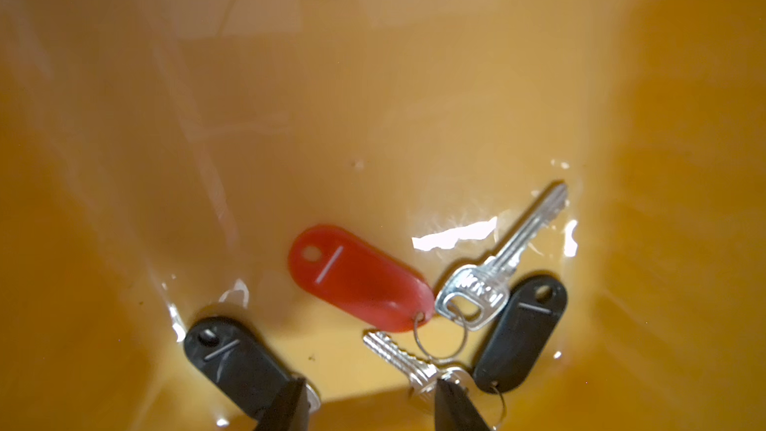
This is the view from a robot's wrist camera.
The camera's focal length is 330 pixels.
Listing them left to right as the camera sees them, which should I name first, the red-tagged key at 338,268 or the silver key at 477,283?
the red-tagged key
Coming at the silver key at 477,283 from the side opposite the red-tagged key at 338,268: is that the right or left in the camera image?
right
